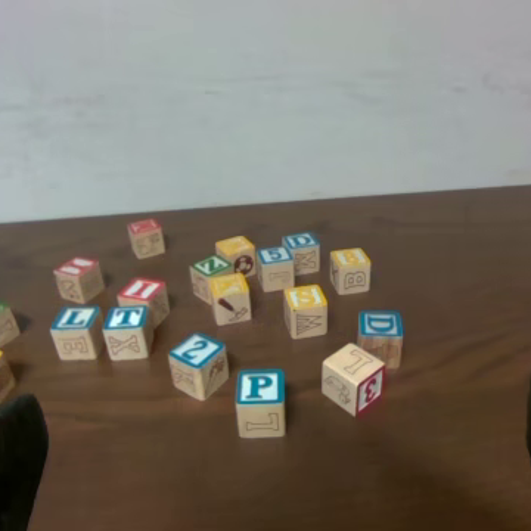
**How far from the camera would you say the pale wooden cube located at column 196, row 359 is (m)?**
0.325

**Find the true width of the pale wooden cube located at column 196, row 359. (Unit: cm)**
4.6

